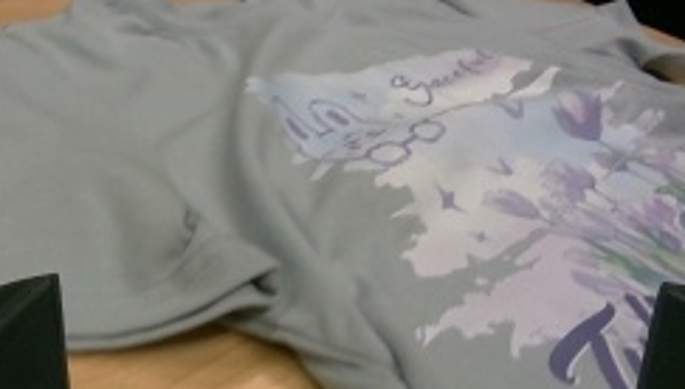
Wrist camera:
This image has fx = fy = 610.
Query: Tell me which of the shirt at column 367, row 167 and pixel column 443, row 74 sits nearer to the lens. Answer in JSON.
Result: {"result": "shirt at column 367, row 167"}
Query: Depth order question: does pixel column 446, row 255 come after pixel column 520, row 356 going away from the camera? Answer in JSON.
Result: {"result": true}
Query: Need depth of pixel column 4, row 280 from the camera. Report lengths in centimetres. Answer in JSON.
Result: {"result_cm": 17.4}
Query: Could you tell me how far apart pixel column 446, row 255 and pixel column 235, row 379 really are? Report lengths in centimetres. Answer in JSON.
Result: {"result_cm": 9.5}
